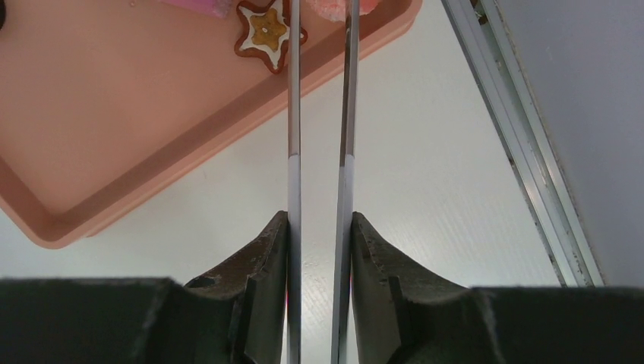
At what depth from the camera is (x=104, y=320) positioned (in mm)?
31

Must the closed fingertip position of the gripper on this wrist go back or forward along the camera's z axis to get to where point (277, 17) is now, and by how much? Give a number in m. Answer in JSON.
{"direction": "forward", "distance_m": 0.068}

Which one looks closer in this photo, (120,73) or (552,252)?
(120,73)

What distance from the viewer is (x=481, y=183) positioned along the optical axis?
285 mm

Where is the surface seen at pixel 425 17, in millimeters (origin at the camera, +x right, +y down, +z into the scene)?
(77, -127, 249)

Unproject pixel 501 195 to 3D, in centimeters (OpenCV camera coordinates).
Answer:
(15.6, 1.2, 28.8)

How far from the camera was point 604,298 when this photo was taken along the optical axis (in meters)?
0.033

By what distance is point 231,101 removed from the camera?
0.817 ft

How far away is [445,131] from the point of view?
27.3cm

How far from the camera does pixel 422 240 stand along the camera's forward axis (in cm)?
29.8

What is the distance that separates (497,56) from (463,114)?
80 millimetres

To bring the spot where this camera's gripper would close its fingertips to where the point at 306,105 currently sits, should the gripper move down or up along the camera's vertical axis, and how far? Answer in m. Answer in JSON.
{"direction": "up", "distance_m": 0.079}

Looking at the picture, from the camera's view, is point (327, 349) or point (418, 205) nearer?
point (418, 205)

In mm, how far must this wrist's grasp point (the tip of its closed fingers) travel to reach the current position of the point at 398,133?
149

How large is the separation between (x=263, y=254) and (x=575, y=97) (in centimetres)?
29.9

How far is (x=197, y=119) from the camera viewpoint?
0.252m

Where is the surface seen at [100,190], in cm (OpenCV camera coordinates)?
(-18.3, 0.7, 26.5)

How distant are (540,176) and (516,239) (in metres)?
0.074

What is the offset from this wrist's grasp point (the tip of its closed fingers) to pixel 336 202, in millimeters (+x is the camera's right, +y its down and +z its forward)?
(11, 1, 138)

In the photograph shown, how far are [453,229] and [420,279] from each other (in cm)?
24.0

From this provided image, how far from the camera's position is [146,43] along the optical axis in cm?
23.7

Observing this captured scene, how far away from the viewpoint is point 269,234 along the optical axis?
0.113 meters

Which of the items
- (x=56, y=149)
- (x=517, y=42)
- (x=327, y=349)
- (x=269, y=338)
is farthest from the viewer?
(x=327, y=349)

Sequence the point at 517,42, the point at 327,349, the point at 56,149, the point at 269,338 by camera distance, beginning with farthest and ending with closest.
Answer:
1. the point at 327,349
2. the point at 517,42
3. the point at 56,149
4. the point at 269,338

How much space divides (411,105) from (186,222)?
8.62 inches

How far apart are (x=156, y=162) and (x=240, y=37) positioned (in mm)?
116
